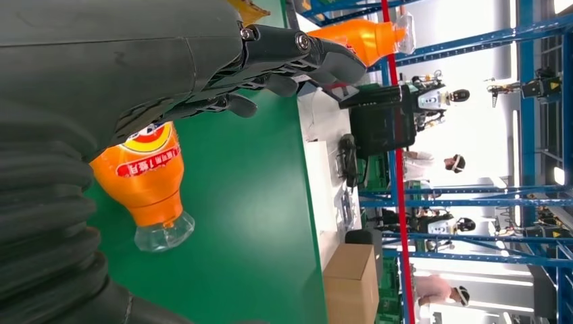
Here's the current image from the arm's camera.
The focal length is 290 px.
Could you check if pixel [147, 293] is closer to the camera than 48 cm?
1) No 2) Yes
2
